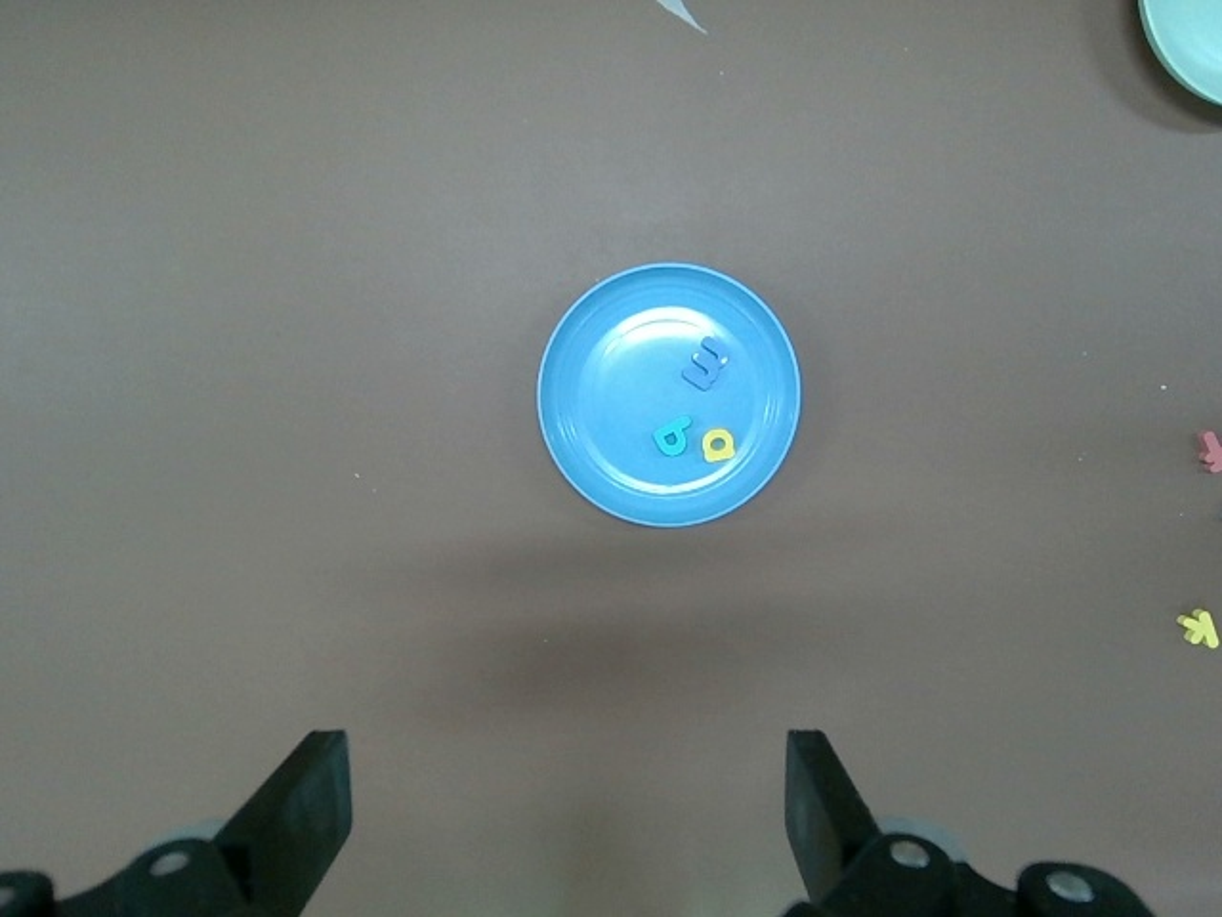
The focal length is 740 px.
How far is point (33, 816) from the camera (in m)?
0.625
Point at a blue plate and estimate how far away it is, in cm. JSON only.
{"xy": [608, 381], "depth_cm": 57.1}
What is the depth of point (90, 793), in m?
0.622
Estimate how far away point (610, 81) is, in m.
0.546
